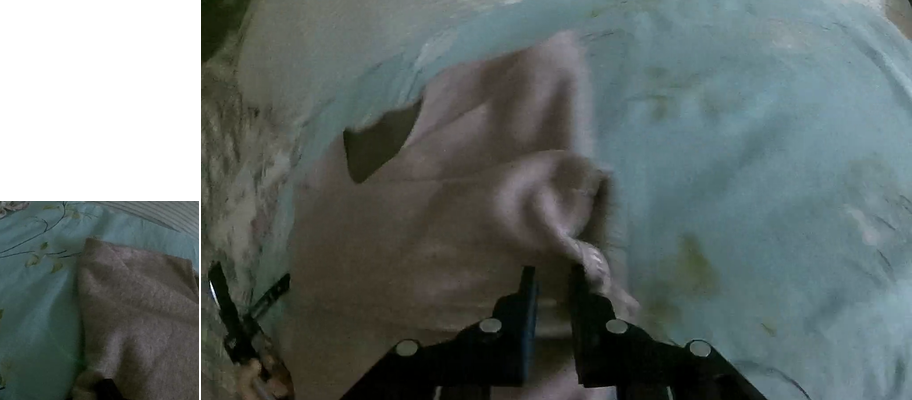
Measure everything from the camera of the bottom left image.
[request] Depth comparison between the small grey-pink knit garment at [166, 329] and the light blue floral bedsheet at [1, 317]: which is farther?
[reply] It's the small grey-pink knit garment.
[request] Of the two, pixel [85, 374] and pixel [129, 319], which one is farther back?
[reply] Pixel [129, 319], by depth.
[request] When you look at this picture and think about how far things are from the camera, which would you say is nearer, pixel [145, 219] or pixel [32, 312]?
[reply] It's pixel [32, 312].
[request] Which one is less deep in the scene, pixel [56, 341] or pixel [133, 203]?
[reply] Pixel [56, 341], by the look of it.
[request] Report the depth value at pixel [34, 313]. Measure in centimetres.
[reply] I'd say 15.0 cm.
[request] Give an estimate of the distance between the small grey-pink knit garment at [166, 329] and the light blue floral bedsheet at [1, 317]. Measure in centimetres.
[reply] Around 14.3 cm.
